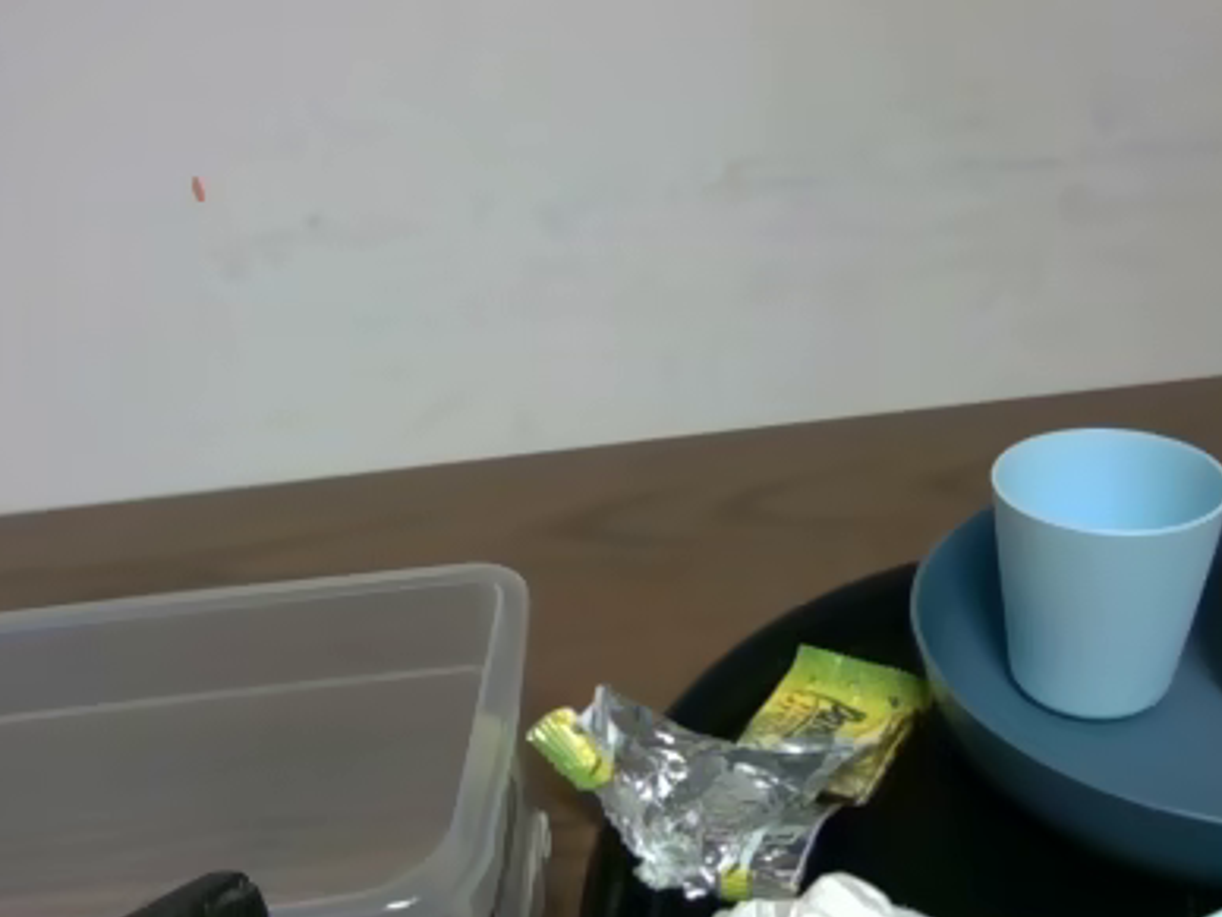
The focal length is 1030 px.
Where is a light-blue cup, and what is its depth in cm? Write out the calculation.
Position in the image: (1113, 499)
Edges: (1113, 430), (1113, 716)
Span in pixels = 716 - 430 = 286 px
True span ~ 10.0 cm
Depth = focal length * true span / span in pixels = 1030 * 10.0 / 286 = 36.0 cm
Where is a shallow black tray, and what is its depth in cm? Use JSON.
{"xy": [936, 836], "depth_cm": 32.3}
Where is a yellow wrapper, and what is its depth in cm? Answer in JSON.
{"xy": [848, 697], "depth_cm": 37.4}
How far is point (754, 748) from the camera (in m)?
0.322
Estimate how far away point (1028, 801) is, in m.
0.301
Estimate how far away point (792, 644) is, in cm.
39.9
